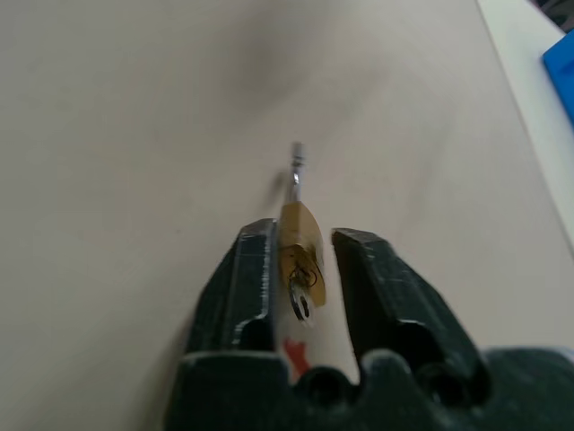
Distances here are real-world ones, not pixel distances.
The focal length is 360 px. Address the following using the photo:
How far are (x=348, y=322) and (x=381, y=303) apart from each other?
2.2cm

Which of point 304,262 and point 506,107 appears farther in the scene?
point 506,107

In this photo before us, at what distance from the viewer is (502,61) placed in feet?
1.161

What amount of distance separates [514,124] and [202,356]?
330 millimetres

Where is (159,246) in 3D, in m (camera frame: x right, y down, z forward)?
(-0.035, 0.009, 0.102)

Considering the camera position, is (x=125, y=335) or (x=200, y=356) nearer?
(x=200, y=356)

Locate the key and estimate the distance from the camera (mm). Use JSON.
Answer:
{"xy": [301, 306], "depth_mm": 103}

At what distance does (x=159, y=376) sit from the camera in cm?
8.7

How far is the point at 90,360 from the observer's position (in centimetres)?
8.2

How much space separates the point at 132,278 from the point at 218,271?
3.5 centimetres

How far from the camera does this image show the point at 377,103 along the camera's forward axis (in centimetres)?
19.2

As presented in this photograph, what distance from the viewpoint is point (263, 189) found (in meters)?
0.129

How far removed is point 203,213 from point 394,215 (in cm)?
8.8

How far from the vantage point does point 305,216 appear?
0.384ft

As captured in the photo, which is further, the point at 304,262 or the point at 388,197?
the point at 388,197

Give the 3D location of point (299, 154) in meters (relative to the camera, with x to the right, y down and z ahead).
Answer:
(0.007, -0.024, 0.142)

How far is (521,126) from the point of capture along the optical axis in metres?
0.305

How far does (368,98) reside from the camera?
0.189 m
